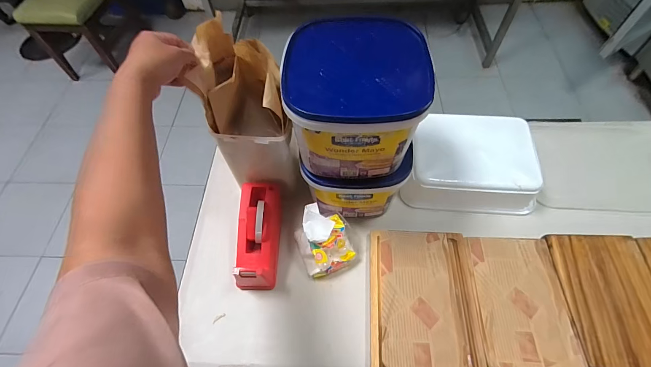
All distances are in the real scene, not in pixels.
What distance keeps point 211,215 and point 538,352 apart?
0.70 meters

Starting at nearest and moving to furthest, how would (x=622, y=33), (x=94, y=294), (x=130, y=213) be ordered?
1. (x=94, y=294)
2. (x=130, y=213)
3. (x=622, y=33)

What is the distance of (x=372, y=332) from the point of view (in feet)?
1.87

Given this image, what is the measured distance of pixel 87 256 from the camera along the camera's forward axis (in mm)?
236

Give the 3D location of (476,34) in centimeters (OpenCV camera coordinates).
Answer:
(115.2, -113.3, 236.7)

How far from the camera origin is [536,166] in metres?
0.66

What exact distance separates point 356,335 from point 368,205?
9.86 inches

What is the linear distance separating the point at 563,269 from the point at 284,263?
57.0 centimetres

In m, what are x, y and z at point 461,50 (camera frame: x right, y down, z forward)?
(0.989, -0.962, 2.244)

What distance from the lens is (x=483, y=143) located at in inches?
26.12

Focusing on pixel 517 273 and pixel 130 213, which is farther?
pixel 517 273

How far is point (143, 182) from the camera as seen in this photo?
290 mm

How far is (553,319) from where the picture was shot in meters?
0.56

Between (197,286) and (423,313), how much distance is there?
18.20 inches

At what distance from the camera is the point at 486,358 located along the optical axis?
1.754ft

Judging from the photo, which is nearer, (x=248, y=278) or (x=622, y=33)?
(x=248, y=278)

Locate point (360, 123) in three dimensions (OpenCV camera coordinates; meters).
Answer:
(0.047, -0.080, 0.415)

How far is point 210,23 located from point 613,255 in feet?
2.89

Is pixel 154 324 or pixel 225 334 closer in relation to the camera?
pixel 154 324

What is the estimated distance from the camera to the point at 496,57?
220.2 centimetres

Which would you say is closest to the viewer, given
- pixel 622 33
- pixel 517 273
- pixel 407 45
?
pixel 407 45

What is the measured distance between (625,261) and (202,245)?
34.94 inches

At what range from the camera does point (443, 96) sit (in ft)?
7.31
